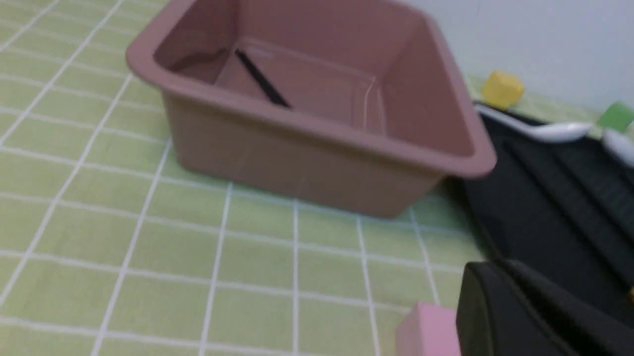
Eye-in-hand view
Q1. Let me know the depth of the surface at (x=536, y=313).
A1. ~0.092 meters

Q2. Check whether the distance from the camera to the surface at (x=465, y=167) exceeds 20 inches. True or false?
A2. false

